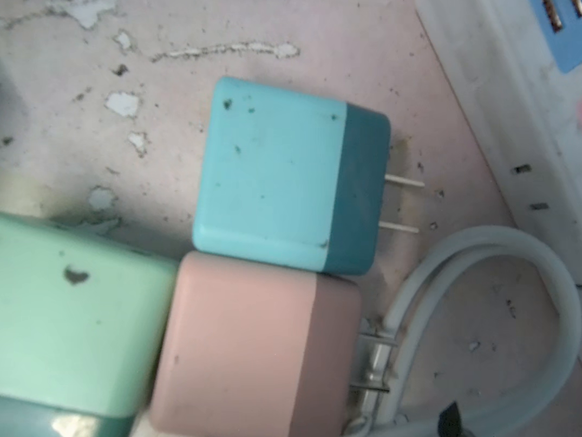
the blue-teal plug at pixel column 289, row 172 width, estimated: 1.8 inches.
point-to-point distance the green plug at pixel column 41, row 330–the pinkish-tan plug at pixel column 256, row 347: 1.8 inches.
